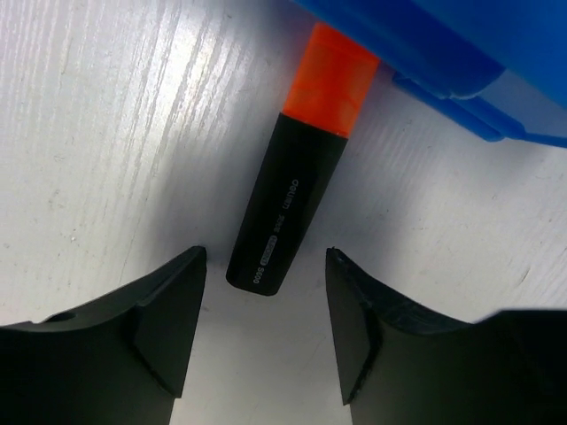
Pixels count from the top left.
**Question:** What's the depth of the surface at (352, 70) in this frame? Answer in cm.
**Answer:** Estimated at 11.5 centimeters.

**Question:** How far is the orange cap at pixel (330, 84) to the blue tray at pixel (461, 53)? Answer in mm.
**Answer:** Around 57 millimeters, point to point.

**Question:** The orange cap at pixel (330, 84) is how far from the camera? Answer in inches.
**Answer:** Its depth is about 4.6 inches.

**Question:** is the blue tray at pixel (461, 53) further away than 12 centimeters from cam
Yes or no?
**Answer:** No

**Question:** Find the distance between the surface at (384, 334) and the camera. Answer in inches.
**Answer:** 2.6 inches or so.

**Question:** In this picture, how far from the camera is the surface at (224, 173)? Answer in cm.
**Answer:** 14.0 centimeters from the camera.

